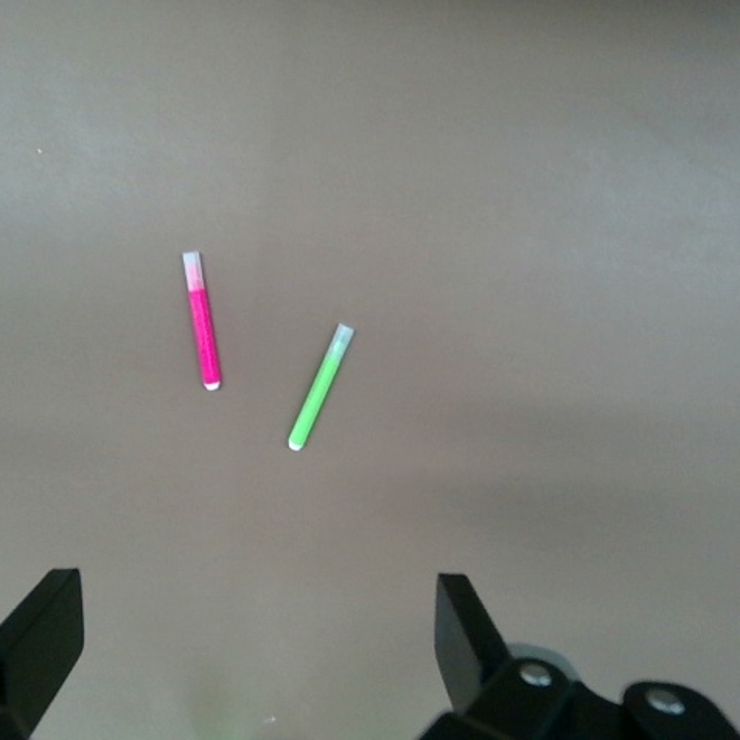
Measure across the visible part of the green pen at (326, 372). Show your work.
Physical size ≈ 13.3 cm
Edge pixels: (292, 449), (347, 327)
Apparent size = √((347 - 292)² + (449 - 327)²) = 134 px
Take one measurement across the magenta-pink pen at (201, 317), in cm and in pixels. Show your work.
Physical size ≈ 13.2 cm
Edge pixels: (191, 253), (213, 389)
Apparent size = √((213 - 191)² + (389 - 253)²) = 138 px
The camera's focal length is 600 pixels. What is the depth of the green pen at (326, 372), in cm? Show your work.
Depth = focal length × physical size / apparent size = 600 × 13.3 / 134 = 59.6 cm
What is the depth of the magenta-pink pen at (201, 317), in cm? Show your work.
Depth = focal length × physical size / apparent size = 600 × 13.2 / 138 = 57.4 cm
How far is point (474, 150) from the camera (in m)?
0.551
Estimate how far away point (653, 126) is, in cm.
54.4
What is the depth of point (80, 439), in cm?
61.0
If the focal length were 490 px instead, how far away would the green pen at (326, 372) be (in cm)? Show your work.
Depth = focal length × physical size / apparent size = 490 × 13.3 / 134 = 48.6 cm
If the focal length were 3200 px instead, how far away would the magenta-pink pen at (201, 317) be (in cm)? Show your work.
Depth = focal length × physical size / apparent size = 3200 × 13.2 / 138 = 306.1 cm
